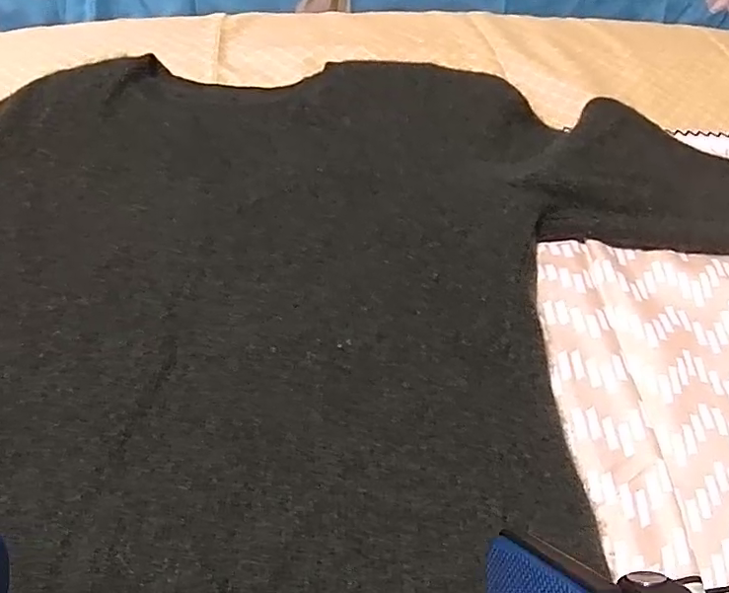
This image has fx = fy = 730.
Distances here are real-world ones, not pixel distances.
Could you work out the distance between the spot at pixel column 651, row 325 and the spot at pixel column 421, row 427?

roughly 14.5 cm

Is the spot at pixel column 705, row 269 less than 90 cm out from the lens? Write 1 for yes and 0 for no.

1

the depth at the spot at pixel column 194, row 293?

roughly 39.0 cm

